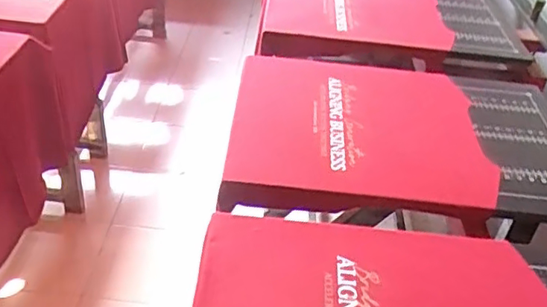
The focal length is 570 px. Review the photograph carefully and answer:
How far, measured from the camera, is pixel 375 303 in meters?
0.690

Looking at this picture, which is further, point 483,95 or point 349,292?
point 483,95

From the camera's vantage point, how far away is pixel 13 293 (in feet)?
5.915

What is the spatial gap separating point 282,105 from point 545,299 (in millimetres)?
519

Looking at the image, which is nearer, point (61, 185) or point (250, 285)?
point (250, 285)

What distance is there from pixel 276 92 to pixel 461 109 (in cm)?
36.4

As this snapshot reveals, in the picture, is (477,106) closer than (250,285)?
No

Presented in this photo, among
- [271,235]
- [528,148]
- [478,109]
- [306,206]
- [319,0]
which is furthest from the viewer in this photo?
[319,0]

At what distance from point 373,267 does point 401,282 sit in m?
0.038

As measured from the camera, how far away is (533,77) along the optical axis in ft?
4.335

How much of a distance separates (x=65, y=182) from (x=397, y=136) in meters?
1.591

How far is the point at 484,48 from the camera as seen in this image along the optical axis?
130.7 centimetres

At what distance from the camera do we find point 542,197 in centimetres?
89.9

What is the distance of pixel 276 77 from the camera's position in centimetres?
109.1

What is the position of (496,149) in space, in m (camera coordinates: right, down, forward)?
(0.388, -0.007, 0.986)

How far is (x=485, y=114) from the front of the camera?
1.102m

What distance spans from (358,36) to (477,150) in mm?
470

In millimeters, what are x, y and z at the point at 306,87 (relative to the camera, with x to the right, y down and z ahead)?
(63, -125, 1074)

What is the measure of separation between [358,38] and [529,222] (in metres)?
0.625

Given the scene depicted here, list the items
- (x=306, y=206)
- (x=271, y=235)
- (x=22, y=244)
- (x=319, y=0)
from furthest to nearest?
(x=22, y=244) → (x=319, y=0) → (x=306, y=206) → (x=271, y=235)

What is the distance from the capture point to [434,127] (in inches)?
40.98

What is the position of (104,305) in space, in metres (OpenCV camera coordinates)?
(-0.511, 0.459, 1.717)

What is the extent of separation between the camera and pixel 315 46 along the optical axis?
1295 millimetres
